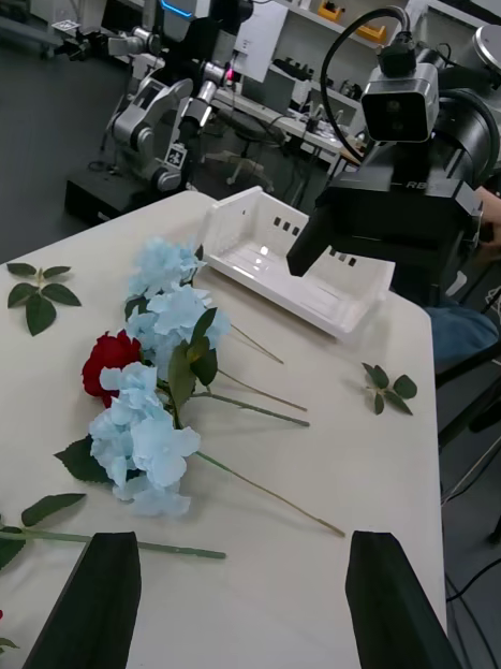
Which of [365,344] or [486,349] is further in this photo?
[486,349]

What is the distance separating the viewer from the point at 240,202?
2.940 feet

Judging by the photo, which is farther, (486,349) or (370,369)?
(486,349)

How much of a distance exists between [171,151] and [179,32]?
1.772 ft

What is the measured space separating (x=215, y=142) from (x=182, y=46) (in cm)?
231.9

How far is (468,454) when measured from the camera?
185.9 cm

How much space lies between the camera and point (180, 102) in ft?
6.674

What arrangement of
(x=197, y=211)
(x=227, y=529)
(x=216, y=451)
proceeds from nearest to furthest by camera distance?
(x=227, y=529) < (x=216, y=451) < (x=197, y=211)

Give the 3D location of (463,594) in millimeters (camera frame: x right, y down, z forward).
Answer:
(680, 829, 1330)

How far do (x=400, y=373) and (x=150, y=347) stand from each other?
0.498 meters

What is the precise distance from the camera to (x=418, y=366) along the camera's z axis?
85.2 cm

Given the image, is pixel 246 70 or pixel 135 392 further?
pixel 246 70

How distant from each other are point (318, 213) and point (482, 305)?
4.012 metres

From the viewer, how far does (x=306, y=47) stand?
193.33 inches

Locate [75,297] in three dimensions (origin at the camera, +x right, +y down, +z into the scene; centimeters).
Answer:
(-26.1, -5.5, 62.5)

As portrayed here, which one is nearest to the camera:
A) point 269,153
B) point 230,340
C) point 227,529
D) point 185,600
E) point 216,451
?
point 185,600

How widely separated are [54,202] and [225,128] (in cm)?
242.2

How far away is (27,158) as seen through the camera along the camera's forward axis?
267.0 cm

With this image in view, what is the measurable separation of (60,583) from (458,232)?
0.412 meters

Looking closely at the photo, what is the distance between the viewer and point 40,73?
4.147 metres

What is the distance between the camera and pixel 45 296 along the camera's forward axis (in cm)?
60.2

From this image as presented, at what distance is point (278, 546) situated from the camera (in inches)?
17.50

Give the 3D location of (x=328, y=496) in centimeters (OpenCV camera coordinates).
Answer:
(9.7, 20.1, 51.9)
